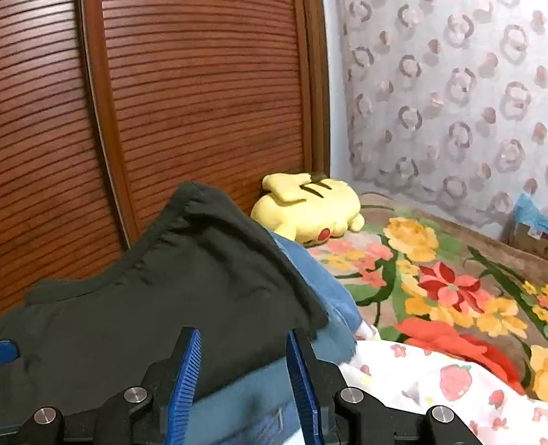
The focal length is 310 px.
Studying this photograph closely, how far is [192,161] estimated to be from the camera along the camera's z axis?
2.605 ft

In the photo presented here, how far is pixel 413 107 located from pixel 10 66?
5.522 ft

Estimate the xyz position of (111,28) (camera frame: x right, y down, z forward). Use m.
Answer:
(-0.320, -0.424, 0.513)

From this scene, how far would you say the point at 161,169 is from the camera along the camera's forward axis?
28.40 inches

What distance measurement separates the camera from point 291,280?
218mm

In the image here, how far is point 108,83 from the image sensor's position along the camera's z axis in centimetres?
55.4

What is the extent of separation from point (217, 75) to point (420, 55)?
1189 millimetres

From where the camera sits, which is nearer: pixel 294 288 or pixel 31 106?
pixel 294 288

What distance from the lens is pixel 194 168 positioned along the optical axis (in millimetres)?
803

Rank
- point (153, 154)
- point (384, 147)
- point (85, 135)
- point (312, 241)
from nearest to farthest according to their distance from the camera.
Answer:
point (85, 135)
point (153, 154)
point (312, 241)
point (384, 147)

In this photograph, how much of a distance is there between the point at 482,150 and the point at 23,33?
5.913 feet

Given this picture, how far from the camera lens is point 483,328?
62.7 centimetres

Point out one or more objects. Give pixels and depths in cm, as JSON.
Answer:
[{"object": "flowered blanket", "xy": [471, 297], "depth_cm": 73.0}, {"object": "brown slatted wardrobe", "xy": [95, 92], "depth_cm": 54.1}]

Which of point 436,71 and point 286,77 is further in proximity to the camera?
point 436,71

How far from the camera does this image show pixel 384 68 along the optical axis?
1520 mm

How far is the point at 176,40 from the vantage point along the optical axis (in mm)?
643

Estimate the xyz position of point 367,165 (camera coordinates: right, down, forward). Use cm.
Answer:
(55.1, -34.6, 180.8)

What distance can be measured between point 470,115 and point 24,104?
1.74 meters
